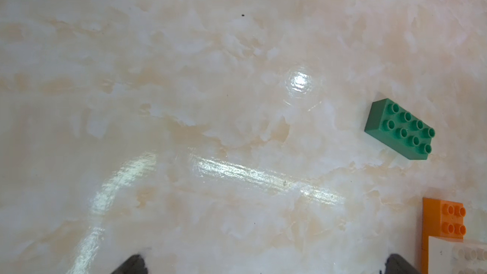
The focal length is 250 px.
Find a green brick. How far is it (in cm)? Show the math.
Pixel: (394, 126)
Opposite edges: (370, 111), (431, 149)
Size in the image = √((431 - 370)² + (149 - 111)²) = 72 px
Actual size ≈ 6.8 cm
Depth = focal length · actual size / size in the image = 250 · 6.8 / 72 = 23.6 cm
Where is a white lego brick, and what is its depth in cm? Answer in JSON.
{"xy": [464, 261], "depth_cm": 21.8}
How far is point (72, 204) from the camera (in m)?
0.160
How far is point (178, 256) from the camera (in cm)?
17.7
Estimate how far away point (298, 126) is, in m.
0.222
